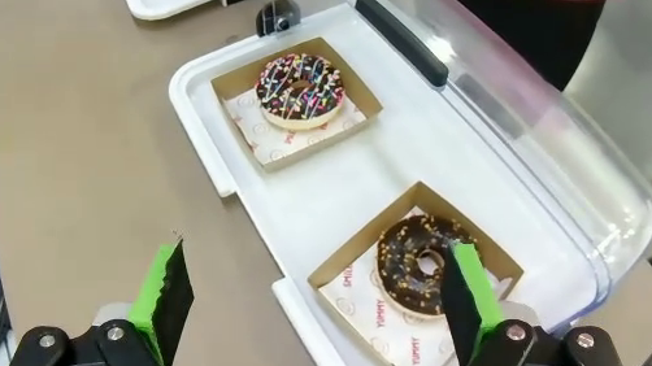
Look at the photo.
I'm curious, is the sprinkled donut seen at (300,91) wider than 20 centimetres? no
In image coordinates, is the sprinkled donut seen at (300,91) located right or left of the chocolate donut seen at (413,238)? left
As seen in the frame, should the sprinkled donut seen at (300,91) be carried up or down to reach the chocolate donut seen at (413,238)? down
